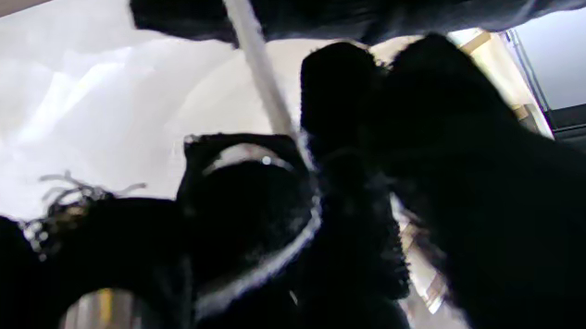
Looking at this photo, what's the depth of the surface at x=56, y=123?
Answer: 49.6cm
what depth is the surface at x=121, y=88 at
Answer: 55.8cm
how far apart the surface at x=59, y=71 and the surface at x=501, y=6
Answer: 47.5cm
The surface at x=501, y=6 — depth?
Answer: 14.0cm
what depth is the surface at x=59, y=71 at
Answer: 50.3cm
